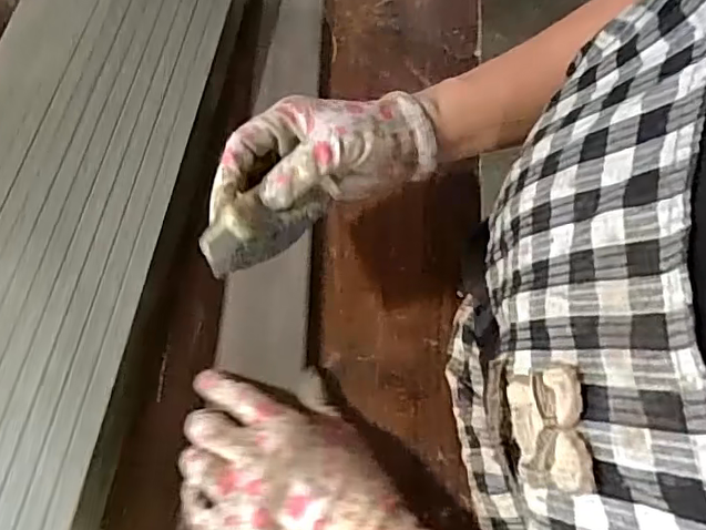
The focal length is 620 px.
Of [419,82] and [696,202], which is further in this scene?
[419,82]

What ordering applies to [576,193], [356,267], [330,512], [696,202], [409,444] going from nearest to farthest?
[696,202] < [576,193] < [330,512] < [409,444] < [356,267]

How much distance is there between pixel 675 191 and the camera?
0.733 feet

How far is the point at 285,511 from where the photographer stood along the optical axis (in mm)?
383

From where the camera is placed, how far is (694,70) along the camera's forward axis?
228 mm

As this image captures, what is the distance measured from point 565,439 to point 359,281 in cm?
27.2

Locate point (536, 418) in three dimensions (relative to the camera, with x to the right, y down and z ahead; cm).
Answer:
(6.9, 5.7, 25.9)

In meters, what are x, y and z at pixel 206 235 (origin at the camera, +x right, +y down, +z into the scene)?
(-0.085, -0.017, 0.351)

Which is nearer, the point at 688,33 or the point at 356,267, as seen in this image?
the point at 688,33

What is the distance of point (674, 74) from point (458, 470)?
0.298 meters

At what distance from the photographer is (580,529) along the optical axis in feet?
0.817

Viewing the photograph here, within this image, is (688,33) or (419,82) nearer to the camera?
(688,33)

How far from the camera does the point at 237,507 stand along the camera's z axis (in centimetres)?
38.3

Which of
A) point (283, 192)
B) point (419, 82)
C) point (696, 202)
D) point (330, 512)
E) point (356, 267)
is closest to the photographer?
point (696, 202)

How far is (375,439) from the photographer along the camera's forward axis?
0.442 meters

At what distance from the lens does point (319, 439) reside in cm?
39.8

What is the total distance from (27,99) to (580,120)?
435mm

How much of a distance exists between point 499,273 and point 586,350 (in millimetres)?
97

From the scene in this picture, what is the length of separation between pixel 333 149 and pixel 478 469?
0.677 ft

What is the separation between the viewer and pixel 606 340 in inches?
9.50

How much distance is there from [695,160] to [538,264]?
0.079 meters

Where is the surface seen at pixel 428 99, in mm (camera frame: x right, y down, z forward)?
(46, -105, 392)

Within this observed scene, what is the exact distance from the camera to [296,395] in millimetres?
443
